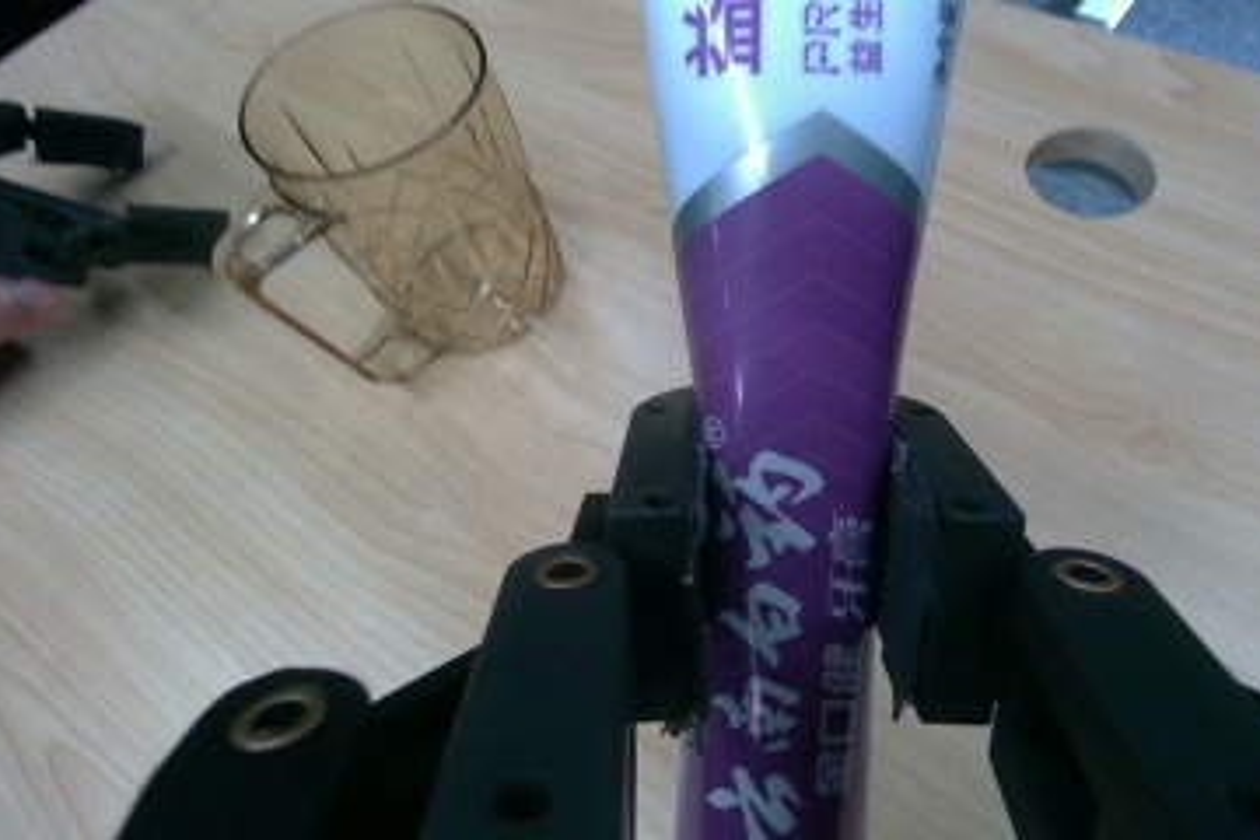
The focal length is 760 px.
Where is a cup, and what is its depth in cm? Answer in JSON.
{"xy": [376, 113], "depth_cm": 27.4}
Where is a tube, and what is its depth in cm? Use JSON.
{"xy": [803, 85], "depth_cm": 7.4}
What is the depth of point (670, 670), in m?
0.080
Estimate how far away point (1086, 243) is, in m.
0.293
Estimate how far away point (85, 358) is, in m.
0.322
